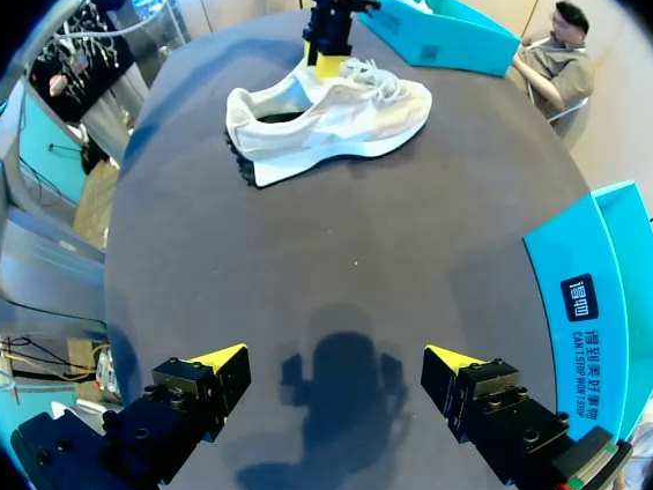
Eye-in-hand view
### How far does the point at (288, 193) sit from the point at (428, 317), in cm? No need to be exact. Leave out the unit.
22

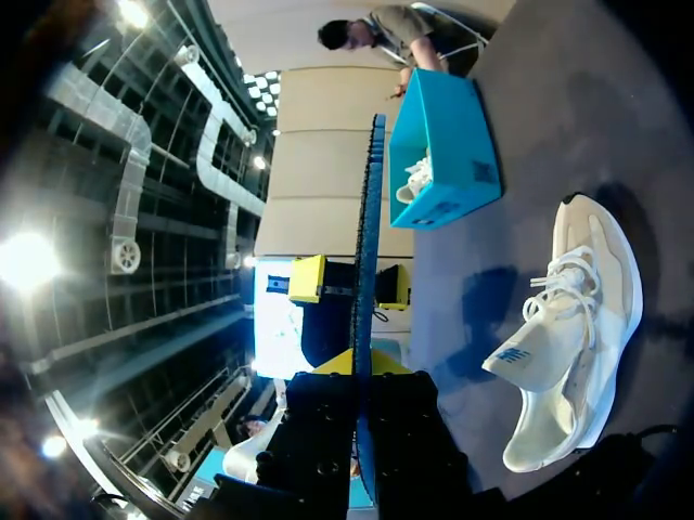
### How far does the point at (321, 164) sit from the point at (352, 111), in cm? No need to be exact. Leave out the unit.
72

